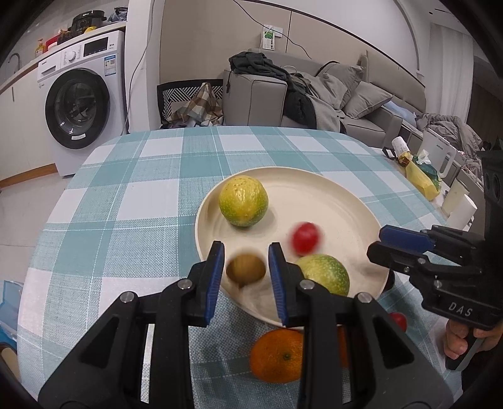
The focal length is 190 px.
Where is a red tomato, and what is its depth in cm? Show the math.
Pixel: (306, 235)
Endpoints: (296, 253), (314, 224)
Apparent size = √((314 − 296)² + (253 − 224)²) = 34 px
True size ≈ 2.9 cm
Distance from the camera = focal length × true size / apparent size = 190 × 2.9 / 34 = 16.2 cm
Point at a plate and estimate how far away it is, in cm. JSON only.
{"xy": [299, 195], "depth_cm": 24.0}
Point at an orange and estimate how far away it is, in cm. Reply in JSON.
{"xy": [276, 354], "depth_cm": 8.2}
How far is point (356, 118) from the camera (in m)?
1.212
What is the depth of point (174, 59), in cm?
113.8
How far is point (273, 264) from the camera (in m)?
0.103
